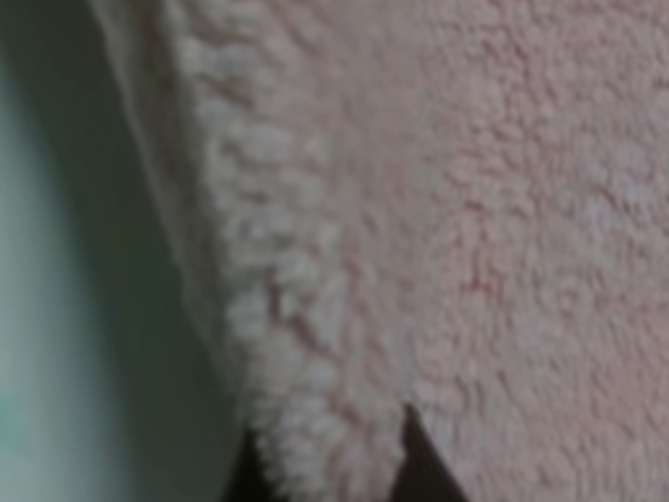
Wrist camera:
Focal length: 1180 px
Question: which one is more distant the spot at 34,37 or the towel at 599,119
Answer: The towel at 599,119 is further away.

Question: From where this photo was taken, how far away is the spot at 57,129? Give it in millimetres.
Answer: It's roughly 144 millimetres from the lens.

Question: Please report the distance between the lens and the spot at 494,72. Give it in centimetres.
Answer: Around 15.7 centimetres.

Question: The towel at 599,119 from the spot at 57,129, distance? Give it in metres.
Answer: The distance is about 0.073 metres.

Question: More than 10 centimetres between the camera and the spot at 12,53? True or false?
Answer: True

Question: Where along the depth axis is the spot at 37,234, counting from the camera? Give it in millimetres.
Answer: Somewhere near 147 millimetres.

